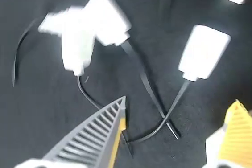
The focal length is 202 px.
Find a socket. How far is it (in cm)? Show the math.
Pixel: (203, 52)
Opposite edges: (191, 80), (214, 28)
Size in pixels = sqrt((214 - 191)^2 + (80 - 28)^2) = 57 px
Real size ≈ 5.9 cm
Depth = focal length * real size / size in pixels = 202 * 5.9 / 57 = 20.9 cm
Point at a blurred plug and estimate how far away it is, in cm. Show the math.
Pixel: (82, 33)
Opposite edges: (61, 46), (117, 5)
Size in pixels = sqrt((117 - 61)^2 + (46 - 5)^2) = 69 px
Real size ≈ 8.0 cm
Depth = focal length * real size / size in pixels = 202 * 8.0 / 69 = 23.4 cm
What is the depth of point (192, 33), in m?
0.218
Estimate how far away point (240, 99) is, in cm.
21.9
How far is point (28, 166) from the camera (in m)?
0.071
